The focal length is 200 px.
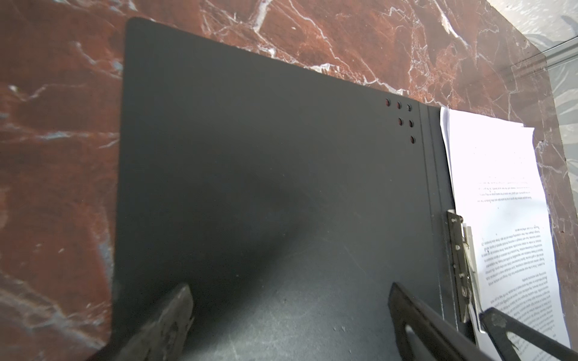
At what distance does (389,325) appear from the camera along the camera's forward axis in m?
0.151

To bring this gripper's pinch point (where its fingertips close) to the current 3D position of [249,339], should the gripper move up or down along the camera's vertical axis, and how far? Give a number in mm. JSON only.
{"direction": "down", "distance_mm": 28}

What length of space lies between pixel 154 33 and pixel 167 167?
6.6 centimetres

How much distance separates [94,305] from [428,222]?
234 millimetres

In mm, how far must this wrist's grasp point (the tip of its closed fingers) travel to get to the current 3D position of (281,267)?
25

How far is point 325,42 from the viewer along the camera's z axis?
160mm

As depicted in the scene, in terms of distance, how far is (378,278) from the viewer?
0.151 m

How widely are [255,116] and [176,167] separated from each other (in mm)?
52

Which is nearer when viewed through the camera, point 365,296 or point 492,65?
point 365,296

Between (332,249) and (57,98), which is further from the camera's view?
(332,249)

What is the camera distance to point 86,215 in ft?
0.281

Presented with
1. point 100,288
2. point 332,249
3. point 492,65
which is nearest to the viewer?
point 100,288

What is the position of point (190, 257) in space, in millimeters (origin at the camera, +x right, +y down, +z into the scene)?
(-48, 36, 100)

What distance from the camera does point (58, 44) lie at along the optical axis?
0.089 meters

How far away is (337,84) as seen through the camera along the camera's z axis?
0.521ft

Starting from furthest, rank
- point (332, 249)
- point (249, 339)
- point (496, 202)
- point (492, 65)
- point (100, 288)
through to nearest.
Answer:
point (492, 65) → point (496, 202) → point (332, 249) → point (249, 339) → point (100, 288)

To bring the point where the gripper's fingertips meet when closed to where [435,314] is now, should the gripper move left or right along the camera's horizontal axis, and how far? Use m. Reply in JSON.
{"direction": "right", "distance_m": 0.054}

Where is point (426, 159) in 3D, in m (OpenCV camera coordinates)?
(0.135, -0.018, 0.198)

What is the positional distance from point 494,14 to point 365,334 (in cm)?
51.0

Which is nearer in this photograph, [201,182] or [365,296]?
[201,182]

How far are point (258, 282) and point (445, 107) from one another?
263 mm

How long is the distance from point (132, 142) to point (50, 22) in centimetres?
5.7

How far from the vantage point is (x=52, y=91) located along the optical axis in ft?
0.282

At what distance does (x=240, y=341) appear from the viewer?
0.342 ft

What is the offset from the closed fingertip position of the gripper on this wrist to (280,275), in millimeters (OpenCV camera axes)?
(-4, 1, 24)

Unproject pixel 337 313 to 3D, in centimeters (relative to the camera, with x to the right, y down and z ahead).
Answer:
(3.2, 8.1, 13.2)

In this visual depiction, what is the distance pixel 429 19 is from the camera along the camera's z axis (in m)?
0.240
